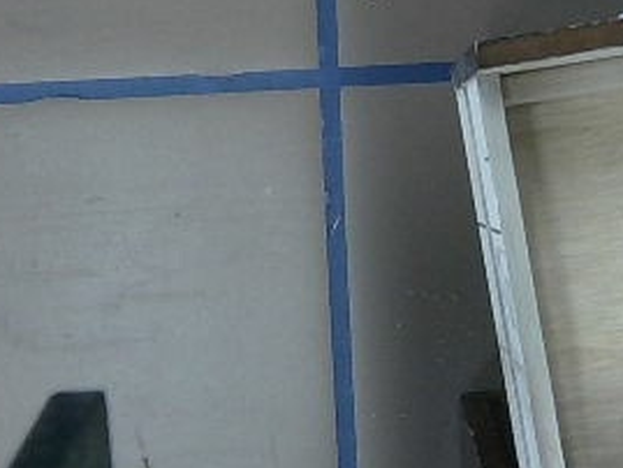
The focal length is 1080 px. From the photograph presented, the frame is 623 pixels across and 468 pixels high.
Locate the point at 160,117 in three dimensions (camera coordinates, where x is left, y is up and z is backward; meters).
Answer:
(0.074, 0.058, -0.533)

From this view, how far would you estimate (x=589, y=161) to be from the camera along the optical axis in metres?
0.43

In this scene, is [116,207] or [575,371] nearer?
[575,371]

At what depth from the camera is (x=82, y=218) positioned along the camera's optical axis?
1.784ft

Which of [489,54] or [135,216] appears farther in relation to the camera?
[135,216]

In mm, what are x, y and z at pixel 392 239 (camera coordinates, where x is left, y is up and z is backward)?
(-41, -3, -543)

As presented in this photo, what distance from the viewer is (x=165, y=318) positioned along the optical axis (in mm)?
553

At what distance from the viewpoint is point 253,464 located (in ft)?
1.86

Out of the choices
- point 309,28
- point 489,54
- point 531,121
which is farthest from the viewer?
point 309,28

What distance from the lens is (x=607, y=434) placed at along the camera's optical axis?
430 millimetres

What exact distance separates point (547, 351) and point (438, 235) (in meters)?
0.12

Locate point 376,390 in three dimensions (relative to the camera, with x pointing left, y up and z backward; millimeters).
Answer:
(-33, -79, -559)

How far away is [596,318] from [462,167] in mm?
132

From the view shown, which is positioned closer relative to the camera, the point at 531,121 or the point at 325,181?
the point at 531,121

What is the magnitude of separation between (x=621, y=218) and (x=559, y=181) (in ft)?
0.09

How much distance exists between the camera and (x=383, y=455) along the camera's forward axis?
1.856ft

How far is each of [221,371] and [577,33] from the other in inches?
11.01

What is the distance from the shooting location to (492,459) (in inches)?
18.71

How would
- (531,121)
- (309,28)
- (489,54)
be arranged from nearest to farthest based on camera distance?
1. (489,54)
2. (531,121)
3. (309,28)

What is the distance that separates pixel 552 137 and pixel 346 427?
208 mm

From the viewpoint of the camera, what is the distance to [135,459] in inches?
22.37

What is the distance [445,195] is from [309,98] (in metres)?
0.08

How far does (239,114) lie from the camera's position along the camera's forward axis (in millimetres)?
532
